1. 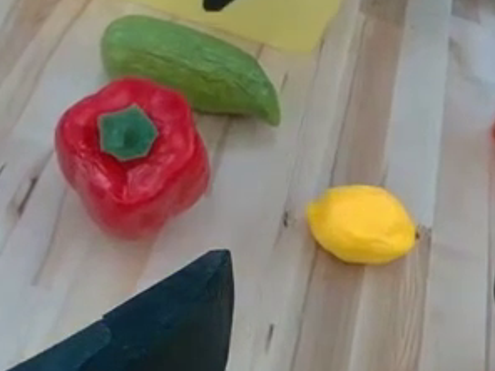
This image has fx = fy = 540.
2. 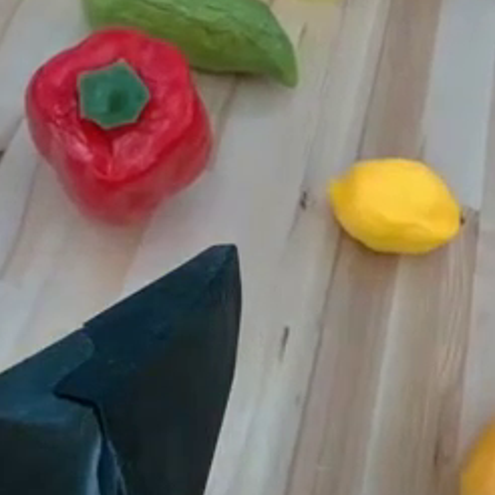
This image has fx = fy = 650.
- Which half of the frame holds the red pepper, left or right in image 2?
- Left.
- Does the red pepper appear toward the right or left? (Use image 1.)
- Left.
